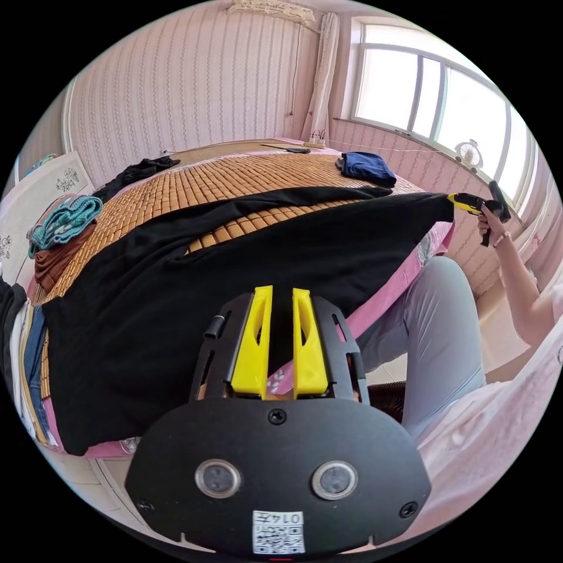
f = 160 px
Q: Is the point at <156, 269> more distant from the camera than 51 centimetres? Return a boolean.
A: False
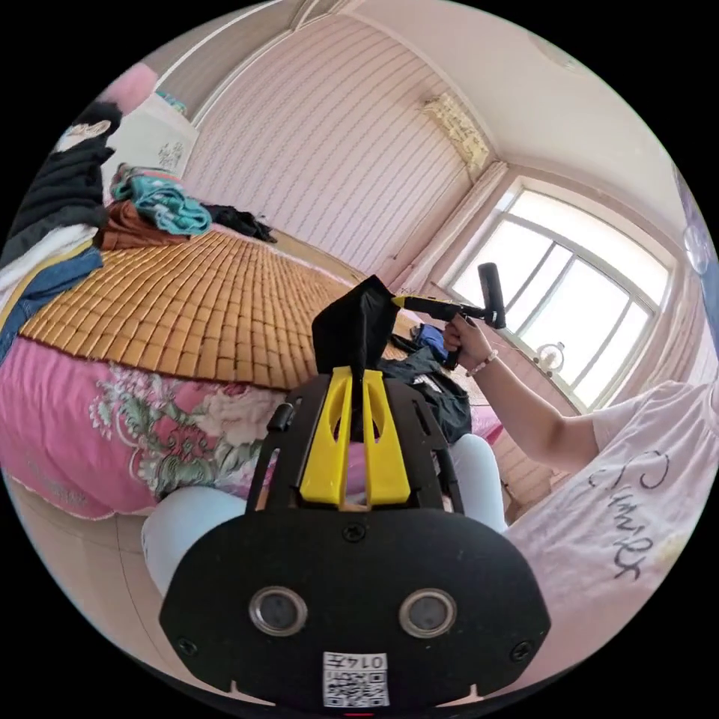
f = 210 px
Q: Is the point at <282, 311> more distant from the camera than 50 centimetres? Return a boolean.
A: True
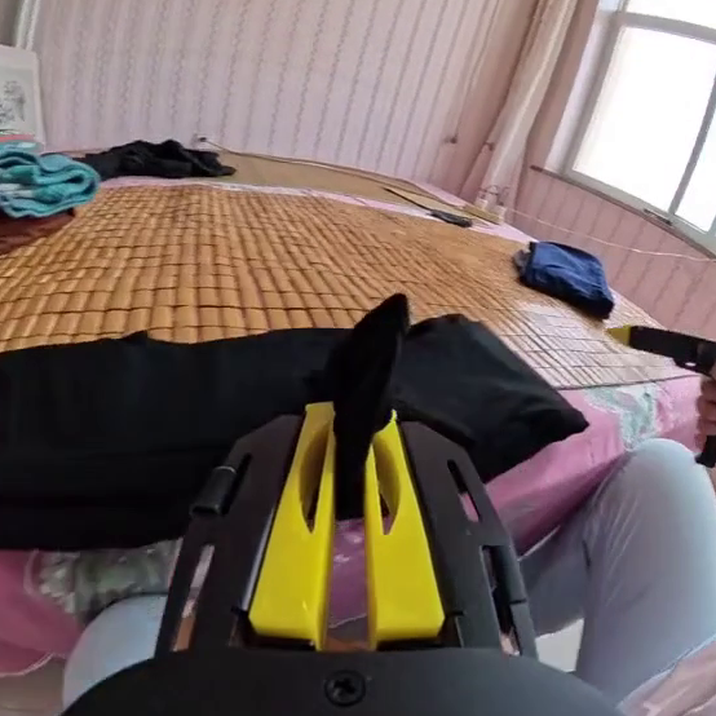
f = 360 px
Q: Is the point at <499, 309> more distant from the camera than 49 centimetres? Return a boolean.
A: True
